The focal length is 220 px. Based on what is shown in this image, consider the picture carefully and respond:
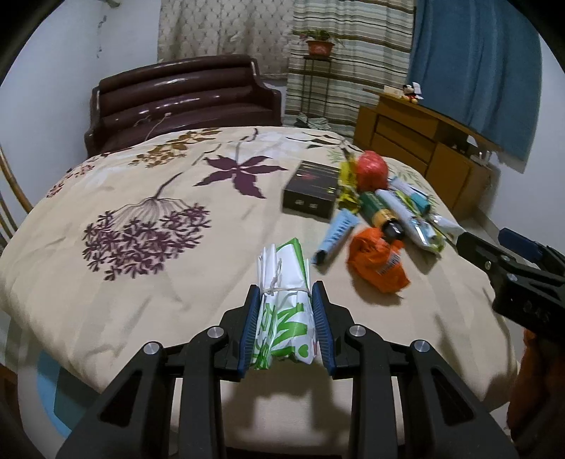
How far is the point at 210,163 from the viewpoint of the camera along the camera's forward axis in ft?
1.009

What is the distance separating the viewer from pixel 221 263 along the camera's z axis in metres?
0.173

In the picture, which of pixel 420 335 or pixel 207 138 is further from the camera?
pixel 207 138

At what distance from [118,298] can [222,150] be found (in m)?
0.290

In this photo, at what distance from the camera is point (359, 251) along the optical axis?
0.510 feet

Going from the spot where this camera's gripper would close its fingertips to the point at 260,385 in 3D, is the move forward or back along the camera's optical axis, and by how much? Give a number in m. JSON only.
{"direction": "back", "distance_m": 0.023}

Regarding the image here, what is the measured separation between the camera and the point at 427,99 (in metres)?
1.439

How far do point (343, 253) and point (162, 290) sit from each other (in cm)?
15.9

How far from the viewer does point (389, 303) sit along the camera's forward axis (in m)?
0.156

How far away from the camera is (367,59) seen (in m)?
1.646

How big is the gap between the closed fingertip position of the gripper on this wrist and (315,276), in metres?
0.049

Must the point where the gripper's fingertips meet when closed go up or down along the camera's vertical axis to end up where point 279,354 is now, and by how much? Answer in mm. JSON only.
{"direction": "down", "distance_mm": 19}

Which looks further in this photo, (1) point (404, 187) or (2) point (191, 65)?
(2) point (191, 65)

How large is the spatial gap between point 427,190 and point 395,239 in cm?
18.1

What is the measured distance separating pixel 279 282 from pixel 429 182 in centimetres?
166.5

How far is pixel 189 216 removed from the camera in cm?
21.3

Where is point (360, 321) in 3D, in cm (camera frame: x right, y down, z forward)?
(5.4, 6.1, 14.4)

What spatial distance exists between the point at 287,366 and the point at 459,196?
1.565 meters

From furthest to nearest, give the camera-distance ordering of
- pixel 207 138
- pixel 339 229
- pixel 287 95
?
pixel 287 95 → pixel 207 138 → pixel 339 229

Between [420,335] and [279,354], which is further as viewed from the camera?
[420,335]

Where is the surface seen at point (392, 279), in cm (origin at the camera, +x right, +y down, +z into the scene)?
(8.1, 3.2, 15.0)

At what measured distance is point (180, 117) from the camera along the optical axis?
1.619 metres

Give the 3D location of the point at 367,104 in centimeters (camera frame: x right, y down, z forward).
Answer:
(92.2, -151.5, 200.6)

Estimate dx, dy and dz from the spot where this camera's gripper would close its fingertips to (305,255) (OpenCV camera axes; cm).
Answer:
(1.7, -1.9, 5.8)

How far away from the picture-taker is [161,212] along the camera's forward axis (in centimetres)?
21.6

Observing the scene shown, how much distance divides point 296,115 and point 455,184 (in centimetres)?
191.1

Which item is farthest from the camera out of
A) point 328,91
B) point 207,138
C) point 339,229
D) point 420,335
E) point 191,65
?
point 328,91
